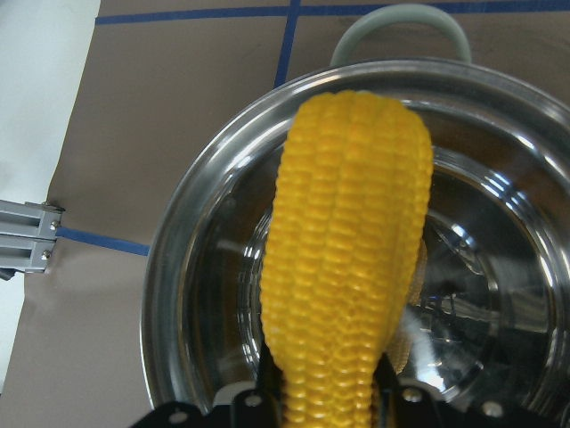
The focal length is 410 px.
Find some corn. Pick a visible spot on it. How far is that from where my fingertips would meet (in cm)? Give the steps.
Where the fingertips would meet: at (319, 363), depth ≈ 16.0 cm
Corn: at (354, 177), depth ≈ 14.2 cm
Forward = object depth − fingertip depth = 14.2 − 16.0 = -1.8 cm
Right of the fingertips ≈ 1.1 cm
Down from the fingertips ≈ -7.1 cm
Straight-line distance = √(forward² + right² + down²) = √((-1.8)² + 1.1² + (-7.1)²) = 7.4 cm
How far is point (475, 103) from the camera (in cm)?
19.1
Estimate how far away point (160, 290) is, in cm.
22.9
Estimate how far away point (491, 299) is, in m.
0.255
